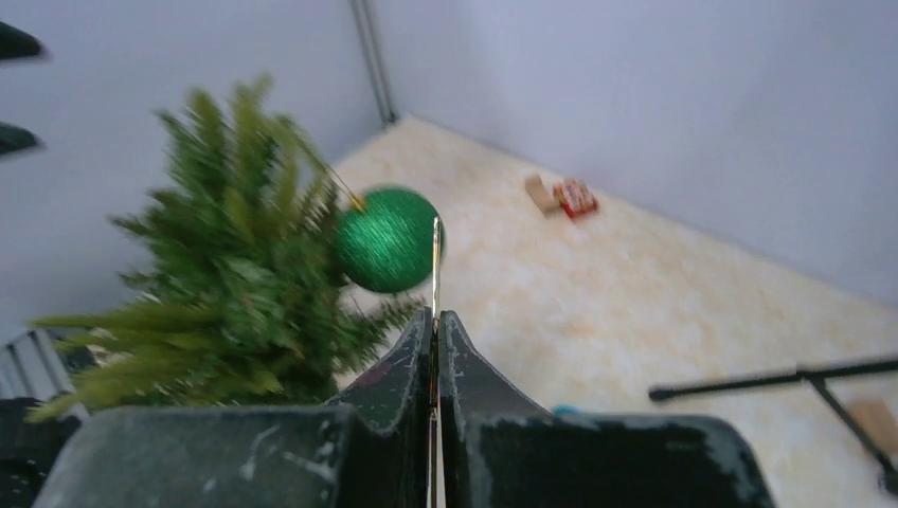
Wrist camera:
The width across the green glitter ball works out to 6.3 centimeters.
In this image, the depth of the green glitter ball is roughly 29.3 centimeters.
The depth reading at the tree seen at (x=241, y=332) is 28.0 centimeters.
